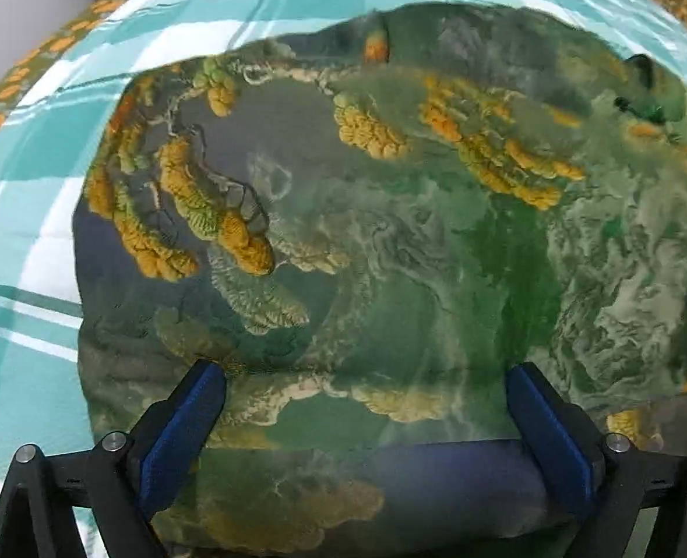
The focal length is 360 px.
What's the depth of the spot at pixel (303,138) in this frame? Around 0.120 metres.
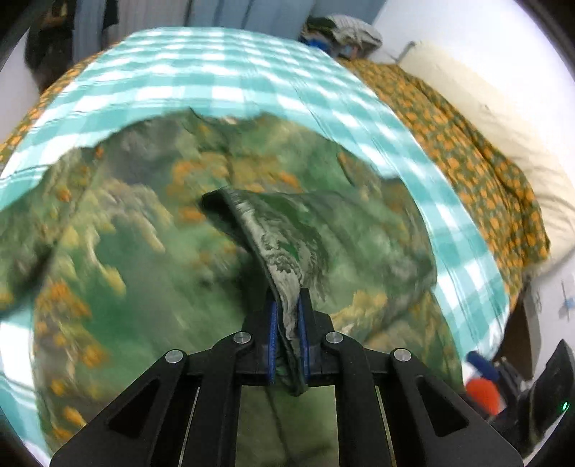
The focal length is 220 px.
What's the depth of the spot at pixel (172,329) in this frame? Around 0.164 metres.
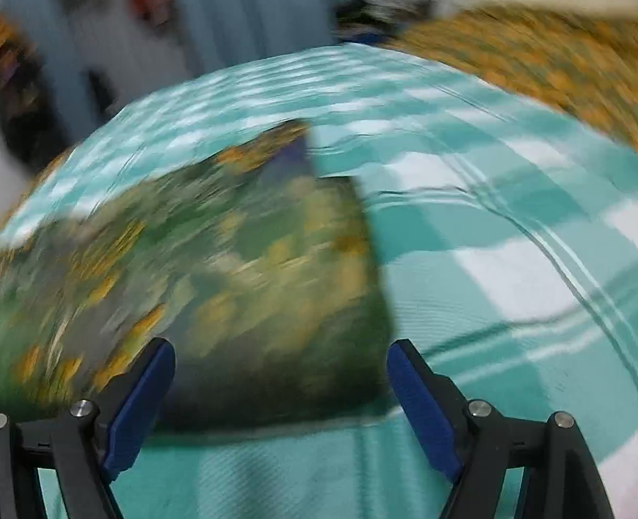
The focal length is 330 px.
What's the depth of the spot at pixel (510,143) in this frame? Around 0.374 metres.
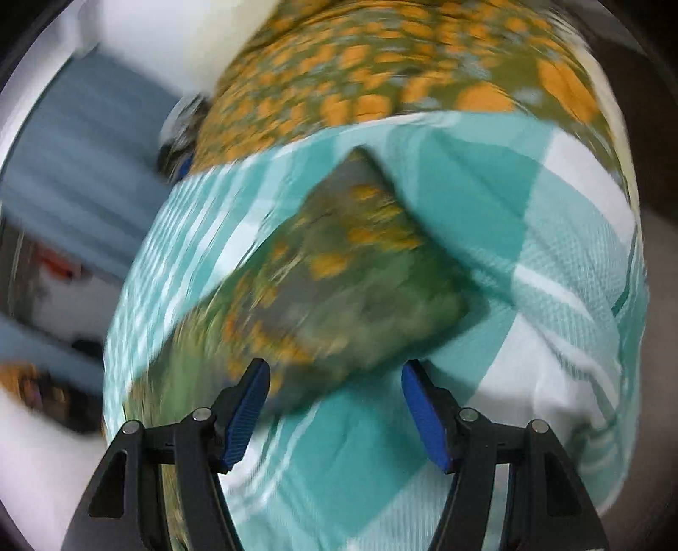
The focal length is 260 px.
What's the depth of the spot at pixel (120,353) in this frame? Around 0.673 metres.
